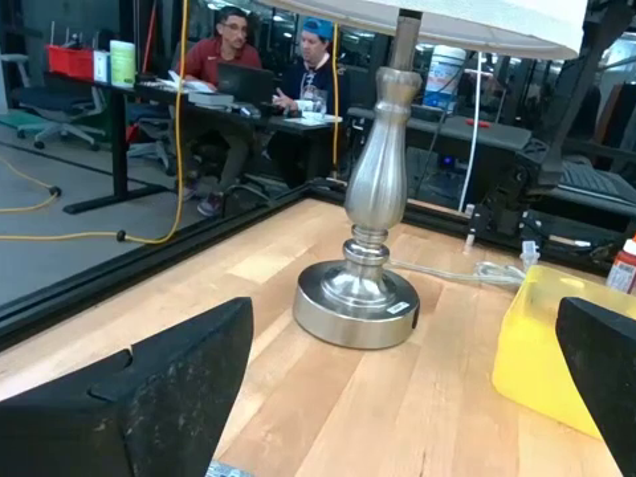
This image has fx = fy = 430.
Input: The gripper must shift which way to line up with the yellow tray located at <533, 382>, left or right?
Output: right
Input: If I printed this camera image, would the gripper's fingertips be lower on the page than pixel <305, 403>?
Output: no
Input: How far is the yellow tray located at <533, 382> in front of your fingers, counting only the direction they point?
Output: 0.204m
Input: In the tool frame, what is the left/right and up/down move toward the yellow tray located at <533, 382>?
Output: right by 0.127m, then down by 0.179m
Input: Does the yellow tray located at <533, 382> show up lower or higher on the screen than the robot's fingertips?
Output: lower
